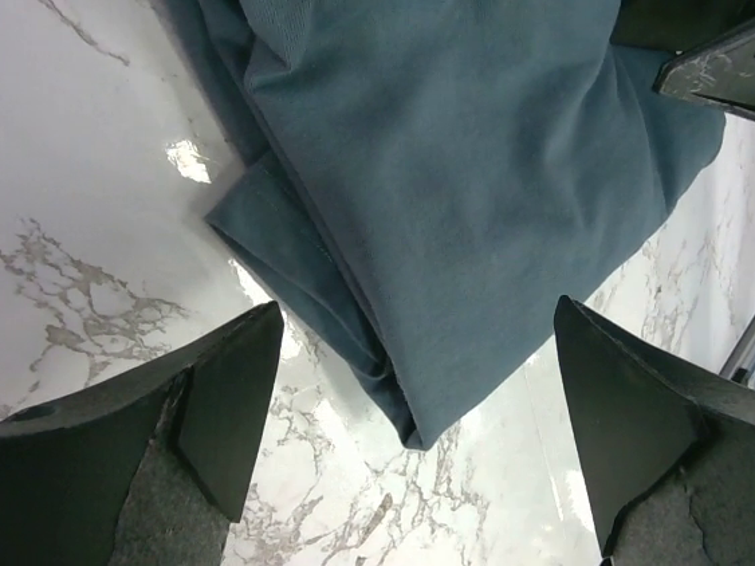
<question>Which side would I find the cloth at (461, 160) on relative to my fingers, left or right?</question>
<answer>right</answer>
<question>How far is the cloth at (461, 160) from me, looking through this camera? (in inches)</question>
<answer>7.0 in</answer>
